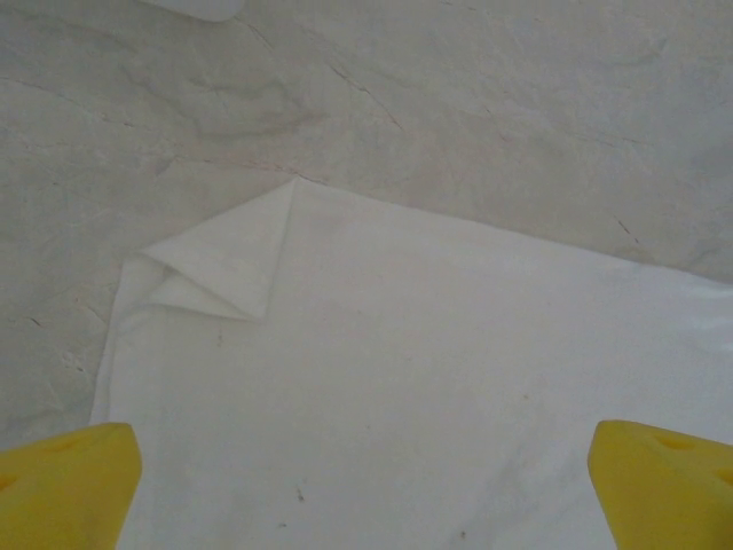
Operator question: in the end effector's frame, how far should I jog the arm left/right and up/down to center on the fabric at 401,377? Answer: Right: 2.0 centimeters, then down: 7.1 centimeters
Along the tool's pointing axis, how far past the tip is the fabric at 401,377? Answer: 11.1 centimeters
